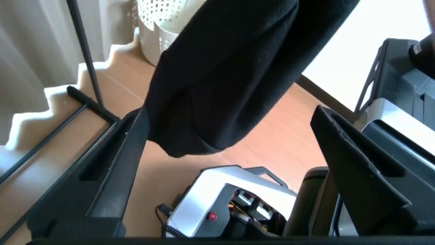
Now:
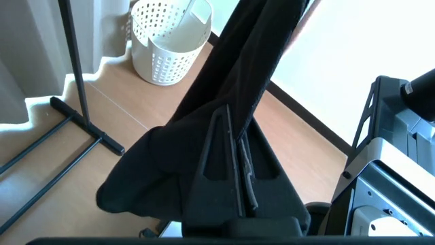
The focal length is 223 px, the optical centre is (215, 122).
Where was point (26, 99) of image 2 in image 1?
[45, 89]
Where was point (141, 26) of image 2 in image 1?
[147, 11]
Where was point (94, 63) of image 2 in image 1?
[104, 51]
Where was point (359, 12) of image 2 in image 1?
out of view
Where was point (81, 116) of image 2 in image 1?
[96, 103]
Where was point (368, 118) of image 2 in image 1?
[372, 81]
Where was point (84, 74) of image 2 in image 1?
[95, 62]
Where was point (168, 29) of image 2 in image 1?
[174, 13]
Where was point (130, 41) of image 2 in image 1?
[137, 28]
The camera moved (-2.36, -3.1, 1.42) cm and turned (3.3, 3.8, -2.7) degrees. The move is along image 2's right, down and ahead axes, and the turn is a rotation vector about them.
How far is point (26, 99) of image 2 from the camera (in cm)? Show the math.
Same point in image 1: (45, 89)
Lens distortion: small
Without the rotation = (45, 89) rotated by (-3.3, -3.8, 2.7) degrees = (23, 92)
Disparity in y = 92 - 99 = -7 px, too small to triangulate
Depth ≈ 93.4 cm
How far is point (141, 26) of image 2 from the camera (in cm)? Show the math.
Same point in image 1: (147, 11)
Lens distortion: small
Without the rotation = (147, 11) rotated by (-3.3, -3.8, 2.7) degrees = (138, 21)
Disparity in y = 21 - 26 = -5 px, too small to triangulate
Depth ≈ 119.7 cm
